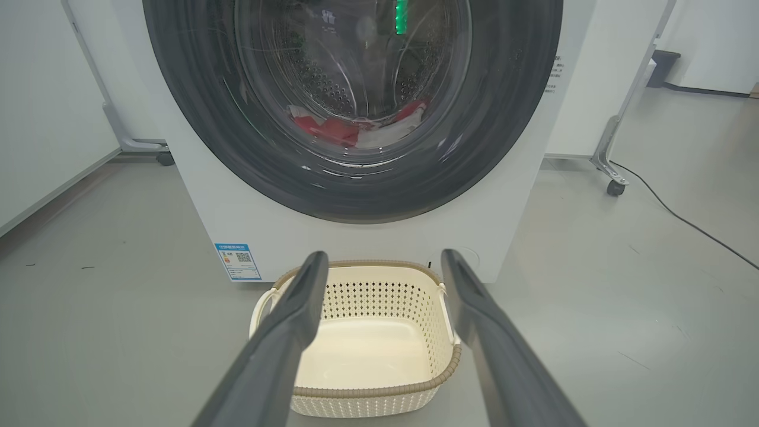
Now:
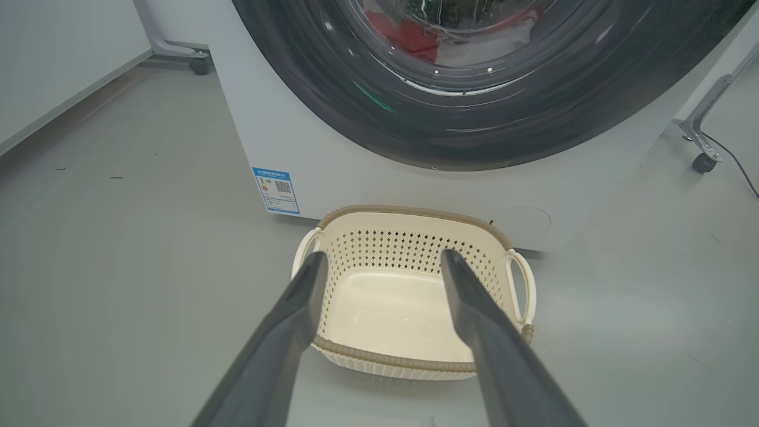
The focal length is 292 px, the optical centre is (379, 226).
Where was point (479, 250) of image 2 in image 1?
[420, 289]
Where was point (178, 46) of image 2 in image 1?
[144, 143]
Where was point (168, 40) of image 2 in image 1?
[135, 138]
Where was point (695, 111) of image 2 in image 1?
[599, 147]
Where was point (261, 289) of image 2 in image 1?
[227, 356]
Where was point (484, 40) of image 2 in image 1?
[388, 124]
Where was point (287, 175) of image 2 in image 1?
[246, 246]
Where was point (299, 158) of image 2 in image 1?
[255, 229]
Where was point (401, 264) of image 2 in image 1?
[357, 312]
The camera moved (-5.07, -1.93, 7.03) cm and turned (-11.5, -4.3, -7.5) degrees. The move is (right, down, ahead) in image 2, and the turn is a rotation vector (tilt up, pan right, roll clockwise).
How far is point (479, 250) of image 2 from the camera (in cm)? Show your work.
In image 1: (420, 289)
Lens distortion: small
Without the rotation = (420, 289) rotated by (11.5, 4.3, 7.5) degrees = (437, 236)
Disparity in x = 437 - 479 = -42 px
Pixels from centre = 437 - 379 = 58 px
Depth = (focal length × move right - pixels from centre × move ahead) / disparity = (292 × (-5.07) - 58 × 7.03) / (-42) = (-1480.44 - 407.74) / (-42) = -1888.18 / (-42) = 45.0 cm
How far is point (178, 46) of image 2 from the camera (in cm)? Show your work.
In image 1: (144, 143)
Lens distortion: too large to triangulate
Depth by eye ≈ 93.0 cm
